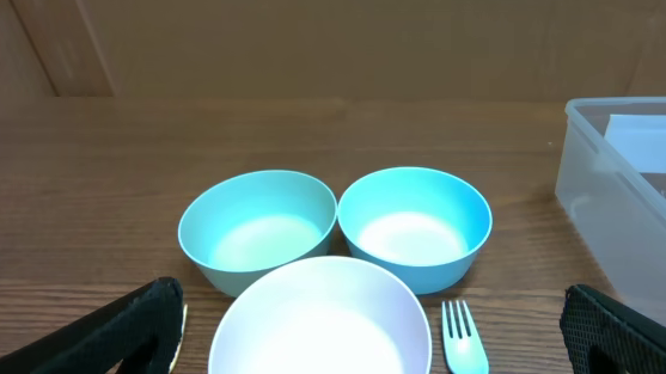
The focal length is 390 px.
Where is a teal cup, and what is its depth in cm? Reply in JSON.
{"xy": [256, 225], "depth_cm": 35.1}
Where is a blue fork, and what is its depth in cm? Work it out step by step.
Location: (463, 350)
Opposite edges: (444, 342), (477, 334)
Span in pixels = sqrt((477 - 444)^2 + (342 - 334)^2) = 34 px
Physical span ≈ 2.3 cm
Distance from the camera = focal length * physical span / span in pixels = 390 * 2.3 / 34 = 26.4 cm
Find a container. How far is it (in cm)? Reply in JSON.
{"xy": [654, 231], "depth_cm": 23.8}
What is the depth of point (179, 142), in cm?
49.2
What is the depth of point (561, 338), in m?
0.260
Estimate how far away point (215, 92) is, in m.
0.612
